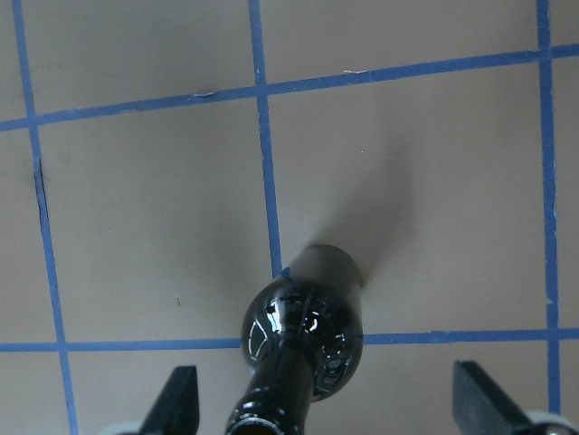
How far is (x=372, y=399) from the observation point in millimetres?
395

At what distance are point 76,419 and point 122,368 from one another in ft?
0.279

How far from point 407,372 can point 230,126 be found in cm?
28.1

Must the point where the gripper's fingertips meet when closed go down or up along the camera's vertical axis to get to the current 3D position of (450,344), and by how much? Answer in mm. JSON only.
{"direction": "down", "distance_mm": 58}

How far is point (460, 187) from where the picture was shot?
1.192 ft

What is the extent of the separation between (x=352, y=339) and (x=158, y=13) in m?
0.343

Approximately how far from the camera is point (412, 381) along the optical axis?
15.24 inches

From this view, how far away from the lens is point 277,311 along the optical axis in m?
0.229

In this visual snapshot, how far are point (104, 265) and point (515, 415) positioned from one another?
404 millimetres

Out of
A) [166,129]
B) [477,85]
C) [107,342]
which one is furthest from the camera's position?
[107,342]

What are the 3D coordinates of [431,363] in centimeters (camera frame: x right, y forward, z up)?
(12.5, 38.3, -13.6)

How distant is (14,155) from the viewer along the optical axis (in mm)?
431

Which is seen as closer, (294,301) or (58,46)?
(294,301)

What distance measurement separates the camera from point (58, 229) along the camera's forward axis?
1.413 feet

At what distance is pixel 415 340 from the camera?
1.255 feet

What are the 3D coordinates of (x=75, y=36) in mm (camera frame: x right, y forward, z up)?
(-215, 407, 174)

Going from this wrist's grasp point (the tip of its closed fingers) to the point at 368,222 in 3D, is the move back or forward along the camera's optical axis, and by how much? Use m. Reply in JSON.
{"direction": "forward", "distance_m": 0.219}

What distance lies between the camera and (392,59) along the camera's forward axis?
362 millimetres

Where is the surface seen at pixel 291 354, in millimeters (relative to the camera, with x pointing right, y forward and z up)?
(-2, 196, -66)

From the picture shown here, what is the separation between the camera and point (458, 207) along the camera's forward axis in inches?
14.37

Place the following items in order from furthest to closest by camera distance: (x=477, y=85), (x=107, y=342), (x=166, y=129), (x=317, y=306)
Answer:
1. (x=107, y=342)
2. (x=166, y=129)
3. (x=477, y=85)
4. (x=317, y=306)

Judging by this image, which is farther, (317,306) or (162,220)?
(162,220)

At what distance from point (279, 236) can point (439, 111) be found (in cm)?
18.0

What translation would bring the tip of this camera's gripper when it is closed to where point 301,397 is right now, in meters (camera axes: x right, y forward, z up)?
(-0.008, 0.012, -0.015)

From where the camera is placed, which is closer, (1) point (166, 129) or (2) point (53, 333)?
(1) point (166, 129)

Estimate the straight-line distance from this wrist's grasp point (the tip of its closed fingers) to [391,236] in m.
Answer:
0.234

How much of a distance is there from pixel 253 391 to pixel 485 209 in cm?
27.6
